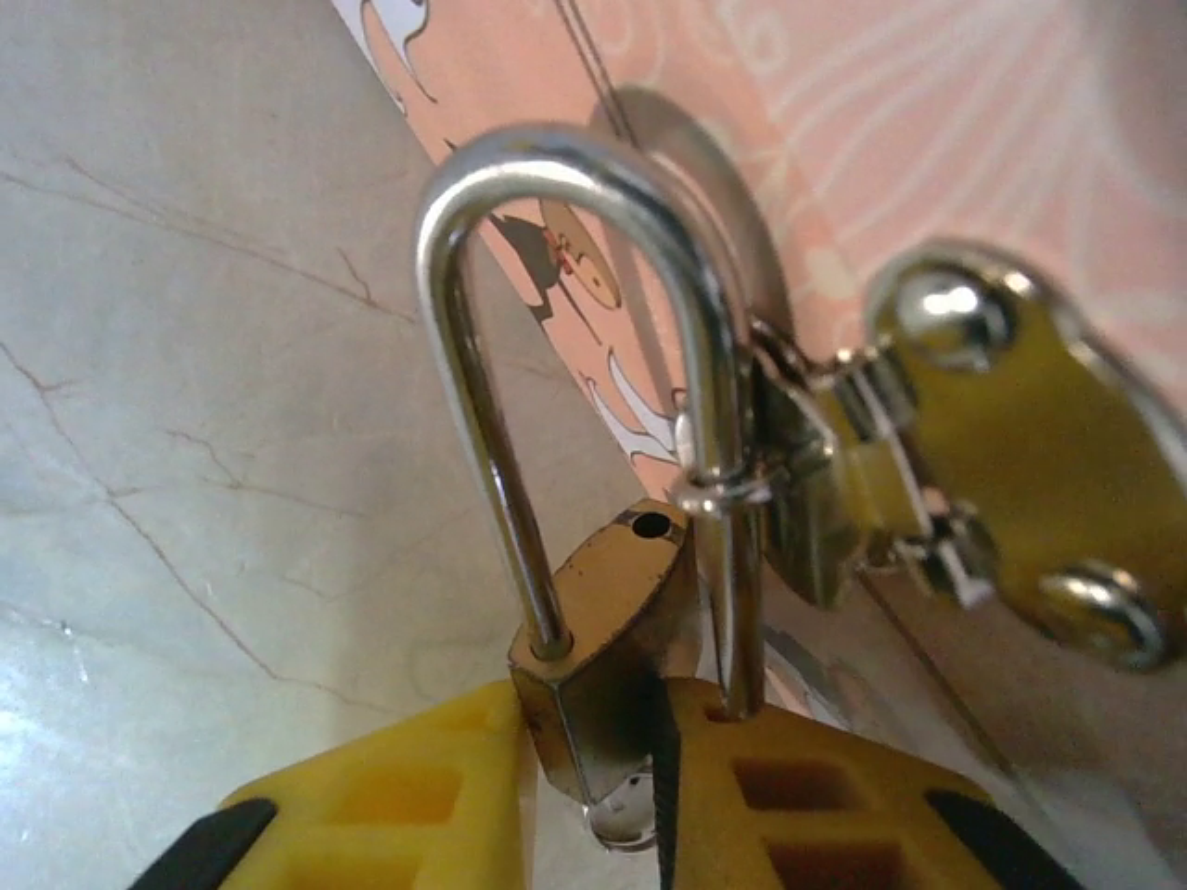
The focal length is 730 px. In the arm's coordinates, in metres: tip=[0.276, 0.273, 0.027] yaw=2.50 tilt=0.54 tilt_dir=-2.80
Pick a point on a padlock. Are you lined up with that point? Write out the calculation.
Padlock: pixel (627, 584)
Where the gripper would land: (596, 722)
Gap right in the picture ~ 0.001 m
Gap up in the picture ~ 0.020 m
Picture right, in the arm's axes = (cos(yaw), sin(yaw)) = (cos(2.50), sin(2.50)) = (-0.801, 0.598)
Picture up, in the arm's axes = (-sin(yaw), cos(yaw)) = (-0.598, -0.801)
Move = gap right * picture right + gap up * picture up = 0.001 * (-0.801, 0.598) + 0.020 * (-0.598, -0.801) = (-0.013, -0.015) m
Target = tip + move = (0.276, 0.273) + (-0.013, -0.015) = (0.263, 0.258) m
Distance to move = sqrt((-0.013)**2 + (-0.015)**2) = 0.01985 m
Lined up (within 0.02 m)? 0.01985 < 0.02, so yes
